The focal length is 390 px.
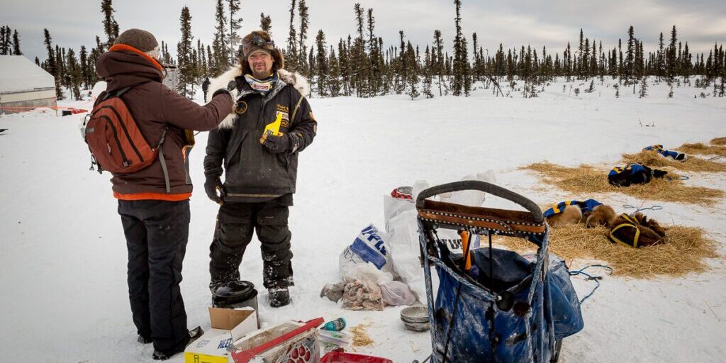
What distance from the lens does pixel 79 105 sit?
28141mm

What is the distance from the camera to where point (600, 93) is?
31312mm

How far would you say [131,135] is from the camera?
2178mm

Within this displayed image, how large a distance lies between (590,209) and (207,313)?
14.3ft

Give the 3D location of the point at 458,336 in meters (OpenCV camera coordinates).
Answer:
(0.44, 0.71, 1.78)

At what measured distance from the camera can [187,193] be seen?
248cm

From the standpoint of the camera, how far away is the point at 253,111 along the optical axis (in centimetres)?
297

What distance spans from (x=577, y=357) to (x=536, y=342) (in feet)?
2.63

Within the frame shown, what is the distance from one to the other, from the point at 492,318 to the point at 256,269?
9.07 feet

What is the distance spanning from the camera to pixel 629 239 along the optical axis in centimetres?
389

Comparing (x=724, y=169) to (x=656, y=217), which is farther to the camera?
(x=724, y=169)

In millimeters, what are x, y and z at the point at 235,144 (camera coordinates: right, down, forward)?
(-981, -285, 2963)

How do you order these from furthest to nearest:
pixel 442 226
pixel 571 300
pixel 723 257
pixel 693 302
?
pixel 723 257 > pixel 693 302 > pixel 571 300 > pixel 442 226

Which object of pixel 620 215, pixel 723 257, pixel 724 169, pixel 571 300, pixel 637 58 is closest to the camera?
pixel 571 300

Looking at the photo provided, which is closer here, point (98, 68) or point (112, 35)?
point (98, 68)

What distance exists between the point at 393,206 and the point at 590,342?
79.8 inches

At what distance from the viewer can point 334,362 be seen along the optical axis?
2.12 metres

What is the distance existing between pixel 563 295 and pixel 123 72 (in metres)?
2.67

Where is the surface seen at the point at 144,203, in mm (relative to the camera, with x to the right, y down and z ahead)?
(-1316, 130, 2326)

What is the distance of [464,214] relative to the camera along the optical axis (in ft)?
5.31

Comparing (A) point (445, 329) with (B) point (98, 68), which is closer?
(A) point (445, 329)

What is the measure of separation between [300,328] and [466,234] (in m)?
0.98

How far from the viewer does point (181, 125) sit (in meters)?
2.34
